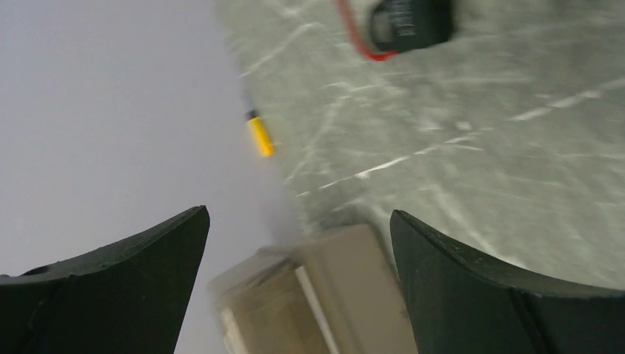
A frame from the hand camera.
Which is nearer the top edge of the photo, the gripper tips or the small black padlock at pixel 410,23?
The small black padlock at pixel 410,23
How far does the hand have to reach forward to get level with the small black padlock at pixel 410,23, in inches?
About 6.2 in
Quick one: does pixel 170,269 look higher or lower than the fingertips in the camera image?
Lower
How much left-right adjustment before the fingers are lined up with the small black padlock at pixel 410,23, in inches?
Right: 3.1 in
